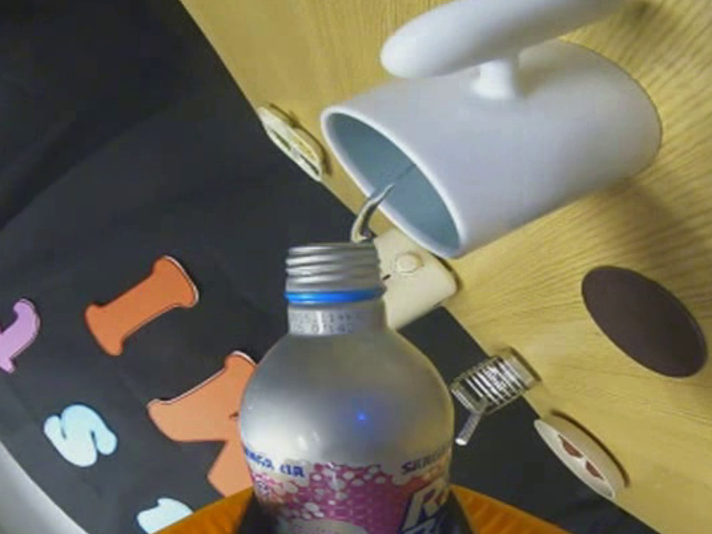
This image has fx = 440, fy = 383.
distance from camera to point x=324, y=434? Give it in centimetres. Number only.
9.3
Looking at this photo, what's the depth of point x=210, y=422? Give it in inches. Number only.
29.5
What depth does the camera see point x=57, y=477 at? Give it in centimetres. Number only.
70.8
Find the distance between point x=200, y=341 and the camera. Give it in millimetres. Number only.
762
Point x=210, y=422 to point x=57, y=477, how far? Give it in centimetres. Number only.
44.8
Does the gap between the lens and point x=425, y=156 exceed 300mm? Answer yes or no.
No.
